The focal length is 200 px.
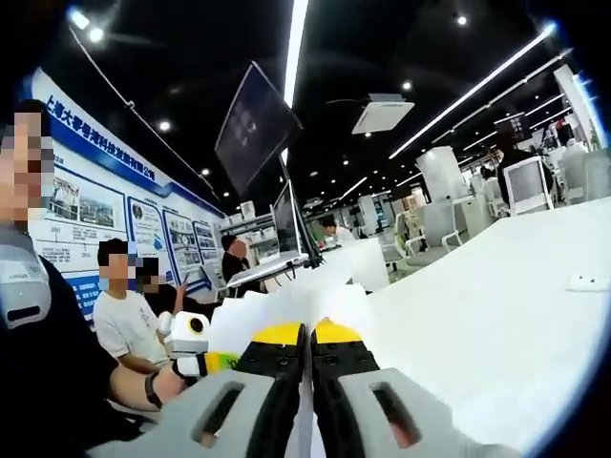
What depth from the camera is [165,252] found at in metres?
2.055

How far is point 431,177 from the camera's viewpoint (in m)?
4.940

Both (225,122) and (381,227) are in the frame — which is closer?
(225,122)

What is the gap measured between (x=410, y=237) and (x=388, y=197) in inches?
116.20

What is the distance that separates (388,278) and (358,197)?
347.1 centimetres

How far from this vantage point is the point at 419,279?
46.2 centimetres

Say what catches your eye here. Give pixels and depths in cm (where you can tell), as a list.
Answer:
- papers (277,303)
- broad white table (496,324)
- dark monitor (253,124): 67.1 cm

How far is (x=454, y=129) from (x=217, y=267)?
6870mm

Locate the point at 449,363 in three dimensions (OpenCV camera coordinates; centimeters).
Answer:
(16.6, 15.2, 15.1)

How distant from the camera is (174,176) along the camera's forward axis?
9.221ft

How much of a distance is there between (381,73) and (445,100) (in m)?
1.847

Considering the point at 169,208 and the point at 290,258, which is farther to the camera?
the point at 169,208

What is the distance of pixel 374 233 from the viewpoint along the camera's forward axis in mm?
4857

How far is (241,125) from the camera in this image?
725mm

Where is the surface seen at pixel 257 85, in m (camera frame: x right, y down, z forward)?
(-0.171, -0.518, 0.557)

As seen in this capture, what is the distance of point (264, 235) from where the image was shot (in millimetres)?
4845

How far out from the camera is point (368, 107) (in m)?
2.454

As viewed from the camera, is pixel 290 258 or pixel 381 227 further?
pixel 381 227
